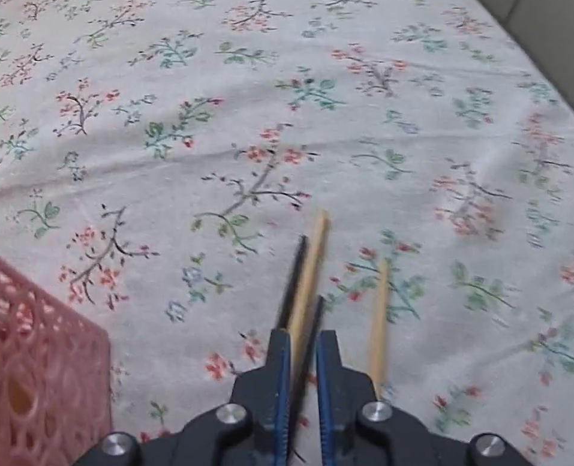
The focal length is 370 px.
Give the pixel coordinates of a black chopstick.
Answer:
(310, 345)

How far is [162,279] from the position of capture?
6.53 inches

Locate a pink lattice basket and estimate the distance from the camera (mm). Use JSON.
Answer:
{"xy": [18, 398], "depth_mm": 76}

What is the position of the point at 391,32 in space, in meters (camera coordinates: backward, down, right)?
(-0.260, -0.165, 0.083)

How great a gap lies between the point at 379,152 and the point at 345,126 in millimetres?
26

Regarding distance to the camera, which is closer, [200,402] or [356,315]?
[200,402]

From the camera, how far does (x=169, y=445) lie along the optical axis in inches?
2.79

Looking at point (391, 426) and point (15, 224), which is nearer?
point (391, 426)

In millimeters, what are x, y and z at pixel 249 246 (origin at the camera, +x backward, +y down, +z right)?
(-175, 6, -18)

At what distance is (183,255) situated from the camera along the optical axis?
172mm

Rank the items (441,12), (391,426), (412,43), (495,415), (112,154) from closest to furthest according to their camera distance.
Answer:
(391,426) < (495,415) < (112,154) < (412,43) < (441,12)

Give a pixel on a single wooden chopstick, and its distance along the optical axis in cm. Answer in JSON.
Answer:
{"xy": [378, 328], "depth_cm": 15.8}

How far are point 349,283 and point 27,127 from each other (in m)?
0.233

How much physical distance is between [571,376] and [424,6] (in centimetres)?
32.8

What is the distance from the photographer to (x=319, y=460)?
5.19 inches

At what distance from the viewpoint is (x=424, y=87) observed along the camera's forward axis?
23.3 cm

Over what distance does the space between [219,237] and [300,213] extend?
0.136 ft

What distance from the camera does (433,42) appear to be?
0.260 metres

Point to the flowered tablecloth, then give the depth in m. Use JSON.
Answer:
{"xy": [258, 51], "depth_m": 0.238}

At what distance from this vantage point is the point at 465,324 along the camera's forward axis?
0.160 meters

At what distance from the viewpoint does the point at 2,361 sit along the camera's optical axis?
7.2cm
